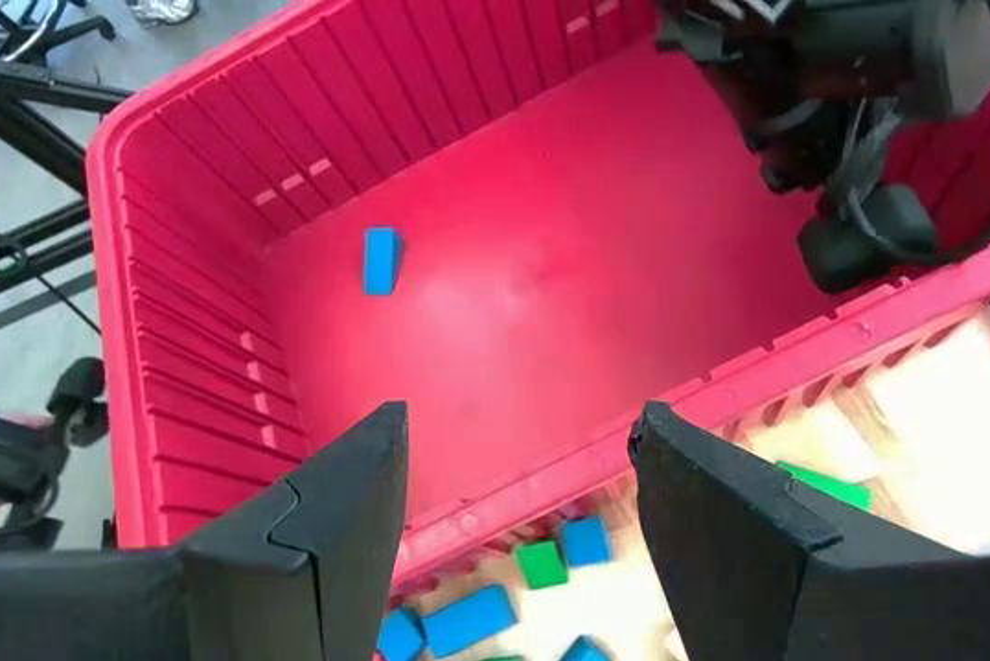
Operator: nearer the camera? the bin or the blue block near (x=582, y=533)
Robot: The blue block
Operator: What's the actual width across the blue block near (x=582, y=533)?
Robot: 33mm
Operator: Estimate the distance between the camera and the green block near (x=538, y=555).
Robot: 437mm
